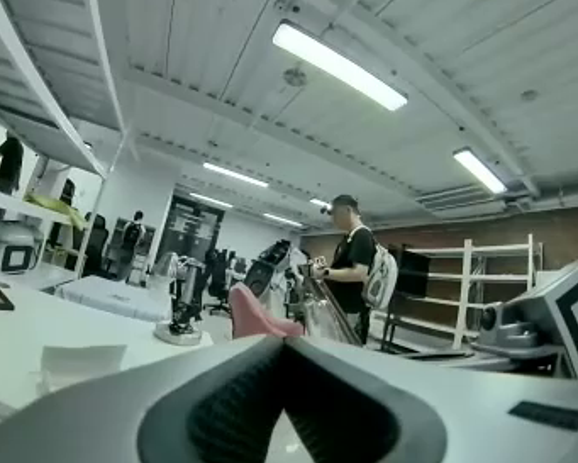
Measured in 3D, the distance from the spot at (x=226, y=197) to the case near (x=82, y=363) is 4.36 metres.
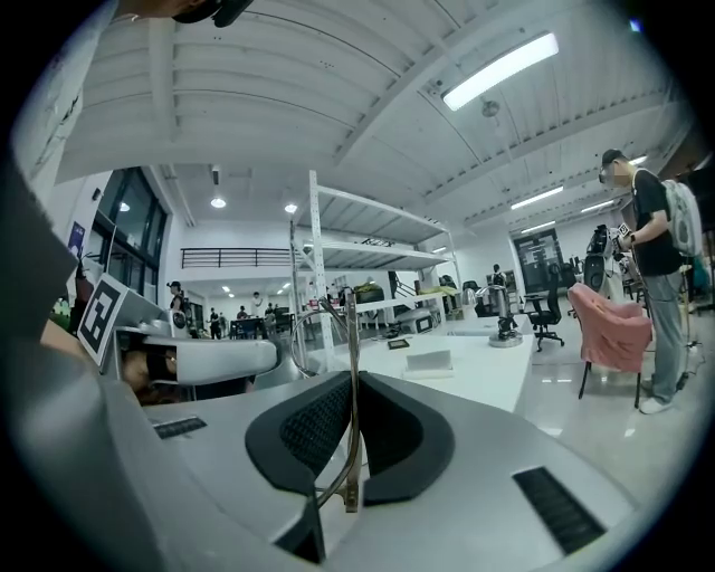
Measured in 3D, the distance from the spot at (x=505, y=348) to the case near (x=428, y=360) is 0.35 metres.
